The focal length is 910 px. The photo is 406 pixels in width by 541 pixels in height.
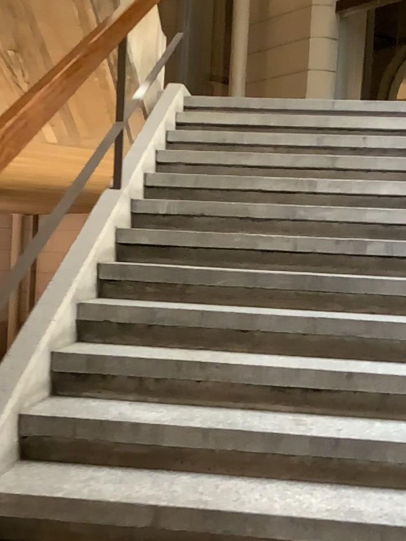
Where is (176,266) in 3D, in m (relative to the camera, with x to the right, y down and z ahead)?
(-0.11, -0.02, 3.87)

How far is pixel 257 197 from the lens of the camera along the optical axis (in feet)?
14.7

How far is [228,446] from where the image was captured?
2753mm

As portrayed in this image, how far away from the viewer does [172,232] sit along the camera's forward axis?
13.7ft

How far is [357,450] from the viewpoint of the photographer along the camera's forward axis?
2.71 meters

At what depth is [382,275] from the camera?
146 inches

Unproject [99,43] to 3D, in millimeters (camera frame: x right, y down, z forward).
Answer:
(-387, -848, 3427)

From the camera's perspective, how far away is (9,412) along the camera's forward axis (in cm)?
273

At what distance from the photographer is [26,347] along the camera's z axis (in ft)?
9.76

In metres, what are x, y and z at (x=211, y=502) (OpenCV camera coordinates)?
(0.02, 0.63, 2.47)

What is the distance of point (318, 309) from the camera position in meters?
3.48

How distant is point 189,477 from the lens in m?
2.63
